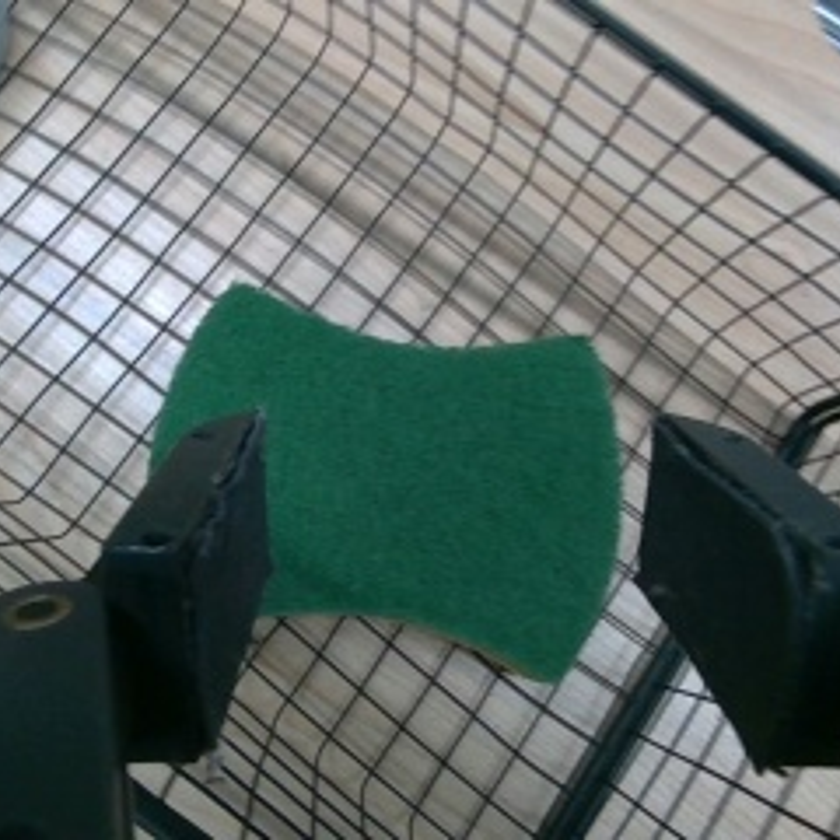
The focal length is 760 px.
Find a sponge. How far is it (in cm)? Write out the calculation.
Location: (439, 449)
Edge pixels: (367, 615), (408, 349)
Size in pixels = √((408 − 367)² + (615 − 349)²) = 269 px
Physical size ≈ 5.7 cm
Distance from the camera = focal length × physical size ÷ size in pixels = 760 × 5.7 ÷ 269 = 16.1 cm
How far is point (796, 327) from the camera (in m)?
0.21
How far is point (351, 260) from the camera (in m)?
0.20
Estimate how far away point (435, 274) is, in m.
0.20
